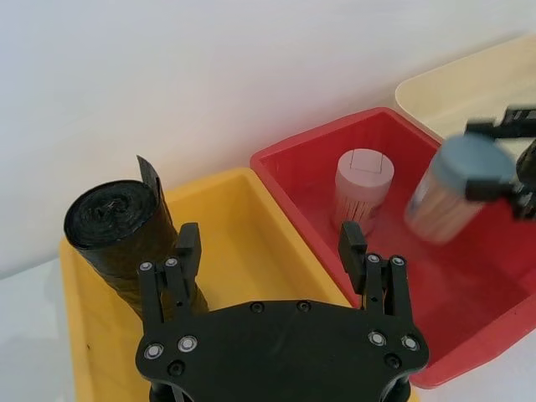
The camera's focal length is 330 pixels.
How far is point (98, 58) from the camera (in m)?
0.24
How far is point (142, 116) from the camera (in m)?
0.29
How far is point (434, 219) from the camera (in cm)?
24.9
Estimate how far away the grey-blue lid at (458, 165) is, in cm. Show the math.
Actual size ≈ 4.9 cm
Endpoints: (433, 173), (505, 151)
Apparent size = √((505 - 433)² + (173 - 151)²) = 75 px
Depth = focal length × actual size / apparent size = 330 × 4.9 / 75 = 21.6 cm
